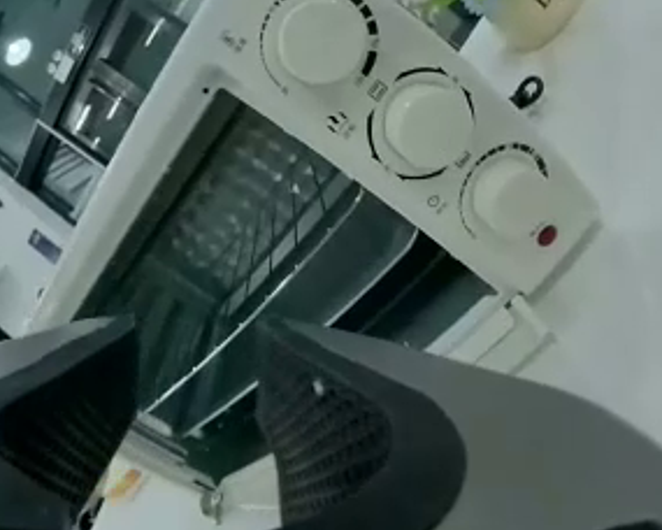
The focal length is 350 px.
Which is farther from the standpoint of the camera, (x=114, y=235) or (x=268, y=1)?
(x=114, y=235)

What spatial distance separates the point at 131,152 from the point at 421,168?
5.79 inches

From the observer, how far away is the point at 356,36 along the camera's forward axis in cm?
13.3

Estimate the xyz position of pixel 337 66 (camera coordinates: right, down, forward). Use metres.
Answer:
(0.008, -0.082, 0.138)

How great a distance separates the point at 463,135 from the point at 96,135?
356.8cm

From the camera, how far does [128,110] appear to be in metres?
2.599

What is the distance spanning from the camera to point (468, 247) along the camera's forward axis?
20.5 centimetres

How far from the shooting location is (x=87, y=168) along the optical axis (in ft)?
9.376

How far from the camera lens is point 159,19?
2197 mm

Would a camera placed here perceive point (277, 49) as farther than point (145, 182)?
No

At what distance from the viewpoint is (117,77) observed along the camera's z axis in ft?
7.894

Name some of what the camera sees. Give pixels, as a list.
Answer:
- small red lamp (547, 240)

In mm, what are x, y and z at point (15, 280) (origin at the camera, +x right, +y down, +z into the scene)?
(-3581, 455, 3123)

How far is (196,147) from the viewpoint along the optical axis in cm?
18.6

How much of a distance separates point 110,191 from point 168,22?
3.065 metres

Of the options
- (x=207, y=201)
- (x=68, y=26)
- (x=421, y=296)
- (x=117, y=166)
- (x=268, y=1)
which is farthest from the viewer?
(x=68, y=26)

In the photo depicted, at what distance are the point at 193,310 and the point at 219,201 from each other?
166 mm

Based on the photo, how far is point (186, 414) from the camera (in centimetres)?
34.6
